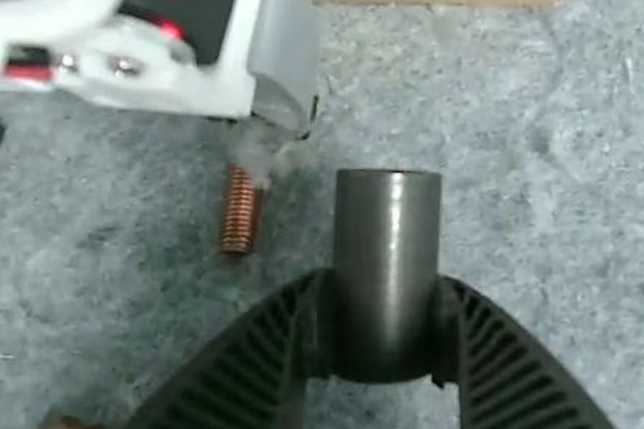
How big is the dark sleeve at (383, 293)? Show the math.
True size ~ 3.4 cm
Endpoints: (380, 381), (389, 170)
Apparent size = sqrt((389 - 380)**2 + (381 - 170)**2) = 211 px
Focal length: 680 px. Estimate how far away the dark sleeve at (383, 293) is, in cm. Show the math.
Depth = focal length * true size / apparent size = 680 * 3.4 / 211 = 11.0 cm
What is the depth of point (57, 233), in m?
0.20
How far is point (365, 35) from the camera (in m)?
0.22
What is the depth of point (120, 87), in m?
0.11
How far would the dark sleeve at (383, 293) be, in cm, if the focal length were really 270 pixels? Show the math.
Depth = focal length * true size / apparent size = 270 * 3.4 / 211 = 4.4 cm
